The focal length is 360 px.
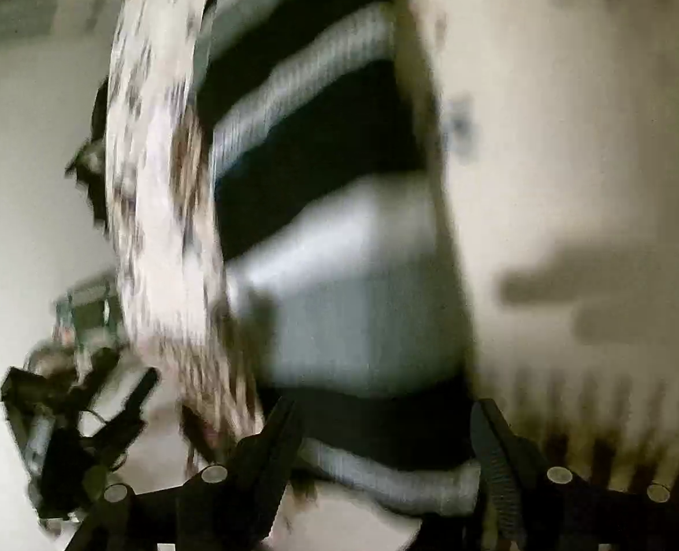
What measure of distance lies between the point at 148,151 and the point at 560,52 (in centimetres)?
69.9

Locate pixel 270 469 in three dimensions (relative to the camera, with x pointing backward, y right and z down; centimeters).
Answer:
(-8.8, -2.1, 5.3)

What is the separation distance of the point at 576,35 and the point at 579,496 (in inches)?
8.28

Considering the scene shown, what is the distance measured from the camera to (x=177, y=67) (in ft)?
1.624

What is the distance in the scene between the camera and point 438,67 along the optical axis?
191 millimetres

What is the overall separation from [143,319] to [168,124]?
0.529 meters

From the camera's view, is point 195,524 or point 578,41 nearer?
point 195,524

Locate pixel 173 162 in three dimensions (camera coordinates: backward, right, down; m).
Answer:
(-0.522, -0.276, -0.188)

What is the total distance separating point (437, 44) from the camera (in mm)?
188

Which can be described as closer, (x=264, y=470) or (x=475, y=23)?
(x=264, y=470)

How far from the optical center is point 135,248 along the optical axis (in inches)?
30.20

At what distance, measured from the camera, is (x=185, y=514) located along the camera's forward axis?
61 millimetres

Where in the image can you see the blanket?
(649, 181)

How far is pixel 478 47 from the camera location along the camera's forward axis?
16.9 cm

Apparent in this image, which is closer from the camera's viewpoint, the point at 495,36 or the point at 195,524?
the point at 195,524

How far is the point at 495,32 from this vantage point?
0.159m

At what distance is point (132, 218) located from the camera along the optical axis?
2.467 feet

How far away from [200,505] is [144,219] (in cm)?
75.3
